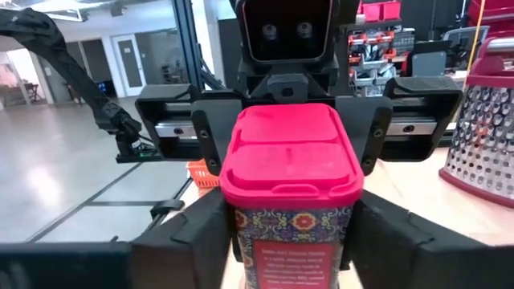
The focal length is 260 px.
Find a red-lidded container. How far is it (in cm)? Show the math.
Position in the image: (291, 176)
Opposite edges: (225, 196), (360, 196)
Size in the image = 360 - 225 = 135 px
Physical size ≈ 4.3 cm
Depth = focal length × physical size / size in the image = 260 × 4.3 / 135 = 8.3 cm
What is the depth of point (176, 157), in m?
0.186
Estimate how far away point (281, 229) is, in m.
0.091
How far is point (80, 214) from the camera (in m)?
2.102
